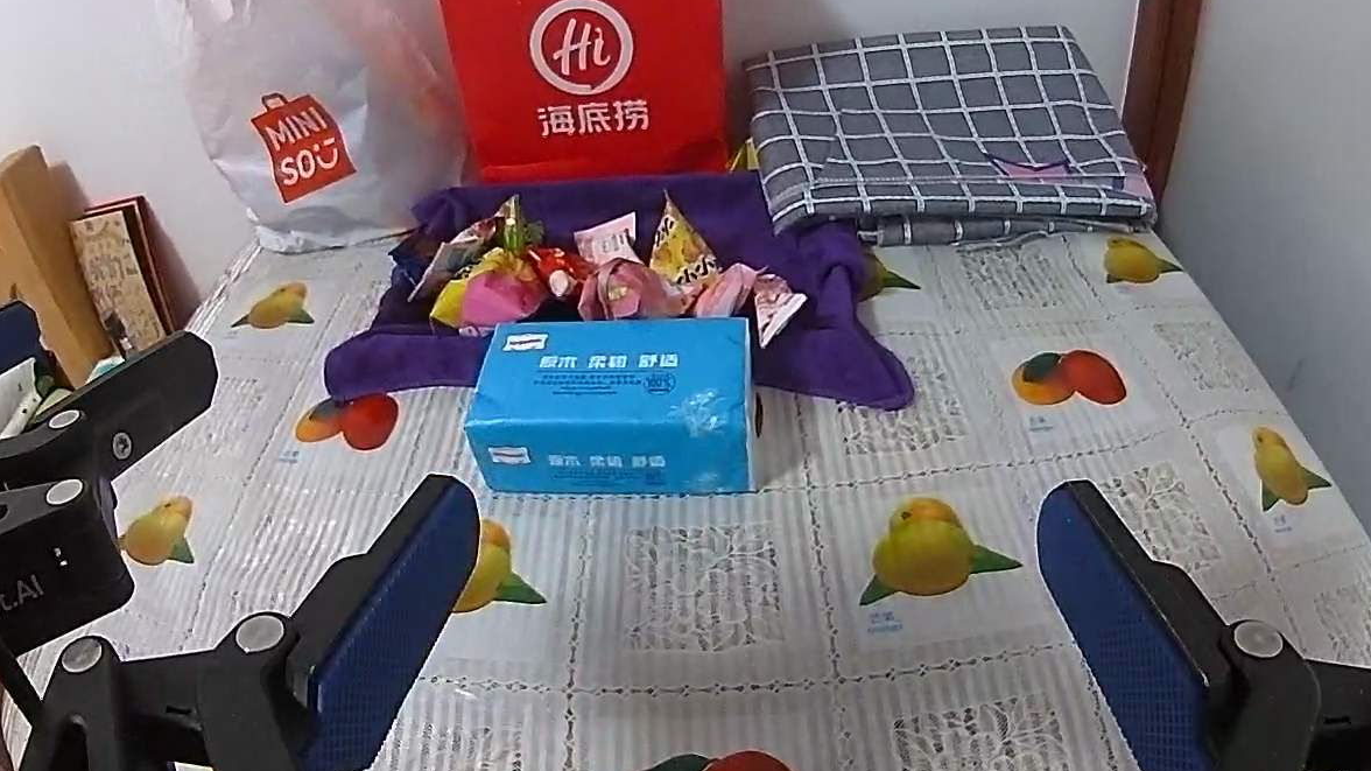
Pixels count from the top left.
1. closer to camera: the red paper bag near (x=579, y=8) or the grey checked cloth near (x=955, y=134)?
The red paper bag
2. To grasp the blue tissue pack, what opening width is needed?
100 millimetres
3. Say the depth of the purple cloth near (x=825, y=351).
440 millimetres
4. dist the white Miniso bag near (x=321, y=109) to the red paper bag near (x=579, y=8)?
240 millimetres
